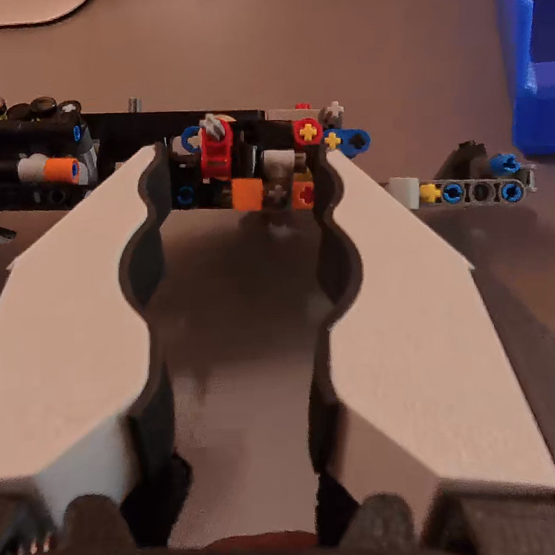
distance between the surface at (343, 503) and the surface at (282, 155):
10.3 centimeters
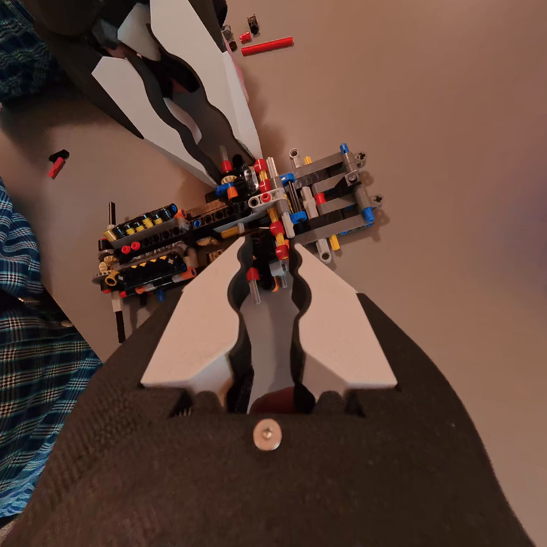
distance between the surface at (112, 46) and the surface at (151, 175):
9.6 centimeters
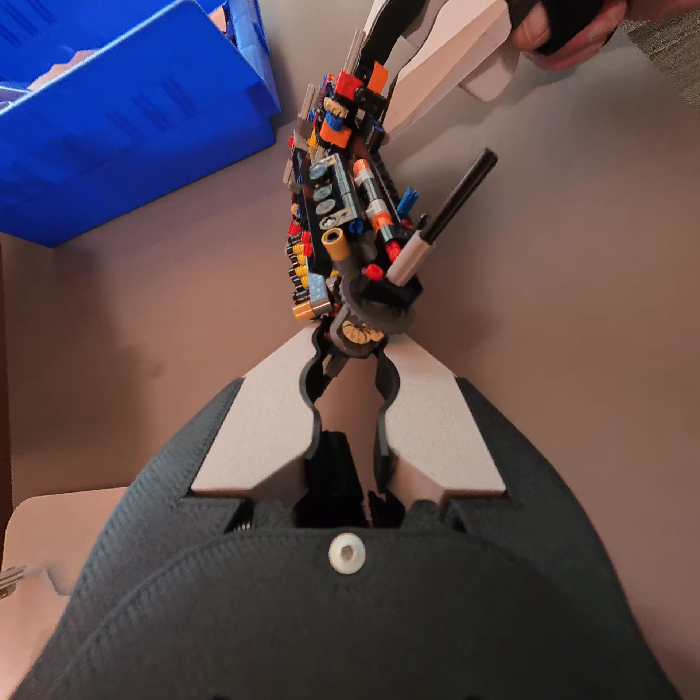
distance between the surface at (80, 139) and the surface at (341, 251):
24.4 centimeters
